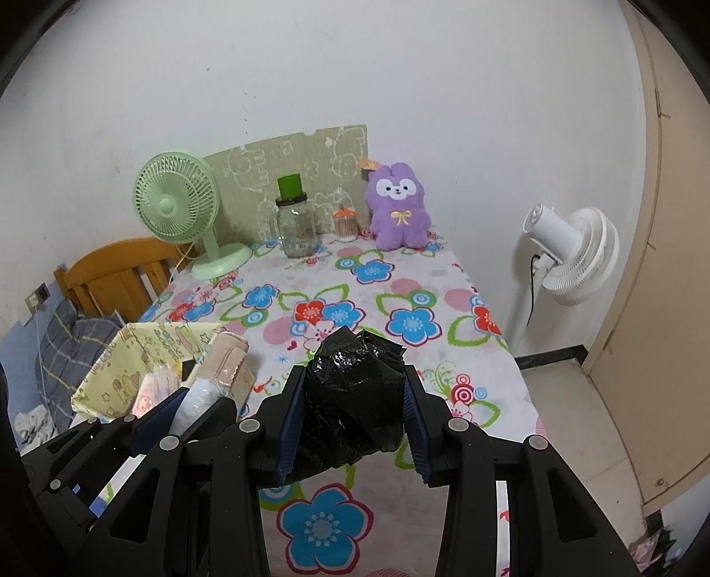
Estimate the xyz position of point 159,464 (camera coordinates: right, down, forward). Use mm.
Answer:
(-54, 45, 52)

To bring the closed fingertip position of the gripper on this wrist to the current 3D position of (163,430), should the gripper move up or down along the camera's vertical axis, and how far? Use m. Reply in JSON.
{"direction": "down", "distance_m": 0.030}

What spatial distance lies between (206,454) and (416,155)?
0.713m

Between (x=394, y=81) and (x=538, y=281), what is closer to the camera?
(x=394, y=81)

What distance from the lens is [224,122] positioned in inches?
21.17

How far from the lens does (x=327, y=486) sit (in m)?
0.215

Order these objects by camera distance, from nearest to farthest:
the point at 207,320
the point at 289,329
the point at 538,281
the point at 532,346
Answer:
1. the point at 289,329
2. the point at 207,320
3. the point at 538,281
4. the point at 532,346

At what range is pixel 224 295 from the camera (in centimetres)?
52.0

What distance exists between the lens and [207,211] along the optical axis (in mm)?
492

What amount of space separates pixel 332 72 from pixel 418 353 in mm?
645

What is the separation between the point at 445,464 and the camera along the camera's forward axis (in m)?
0.065

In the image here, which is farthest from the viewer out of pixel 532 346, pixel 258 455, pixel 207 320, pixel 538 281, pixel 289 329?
pixel 532 346

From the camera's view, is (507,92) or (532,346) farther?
(532,346)

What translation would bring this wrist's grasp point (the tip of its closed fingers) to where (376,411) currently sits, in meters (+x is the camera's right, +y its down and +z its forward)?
(0.008, 0.005, -0.029)

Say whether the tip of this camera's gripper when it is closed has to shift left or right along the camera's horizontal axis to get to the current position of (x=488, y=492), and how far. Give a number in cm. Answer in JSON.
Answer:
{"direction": "right", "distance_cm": 3.2}

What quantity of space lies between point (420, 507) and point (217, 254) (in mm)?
677

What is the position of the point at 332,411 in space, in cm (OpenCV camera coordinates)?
(-0.9, 4.4, 10.7)

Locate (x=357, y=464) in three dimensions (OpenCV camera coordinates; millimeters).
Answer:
(4, 154, 231)

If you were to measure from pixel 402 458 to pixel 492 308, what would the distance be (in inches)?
31.11

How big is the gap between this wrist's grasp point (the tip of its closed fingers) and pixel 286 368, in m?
0.238

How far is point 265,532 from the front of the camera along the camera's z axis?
17.4 cm

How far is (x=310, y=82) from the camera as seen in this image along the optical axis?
1.613ft

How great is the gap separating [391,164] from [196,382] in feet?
2.146

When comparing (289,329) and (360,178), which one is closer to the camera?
(289,329)

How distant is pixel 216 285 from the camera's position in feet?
1.850

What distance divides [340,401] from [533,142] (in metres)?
0.838

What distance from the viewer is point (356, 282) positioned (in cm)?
49.9
